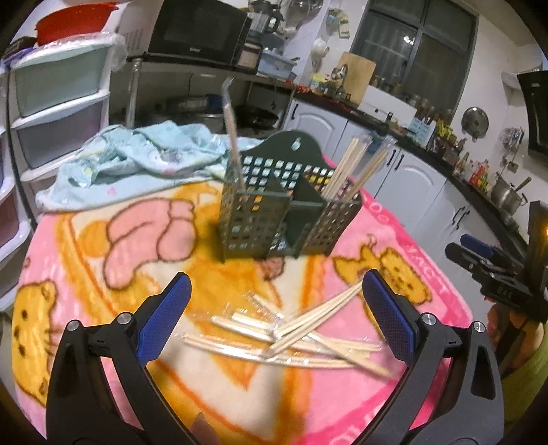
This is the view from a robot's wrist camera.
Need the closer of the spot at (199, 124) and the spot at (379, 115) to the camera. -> spot at (199, 124)
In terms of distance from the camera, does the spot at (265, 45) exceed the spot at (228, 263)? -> yes
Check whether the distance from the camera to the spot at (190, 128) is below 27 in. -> yes
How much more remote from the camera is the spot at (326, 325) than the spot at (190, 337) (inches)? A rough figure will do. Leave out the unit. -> 2
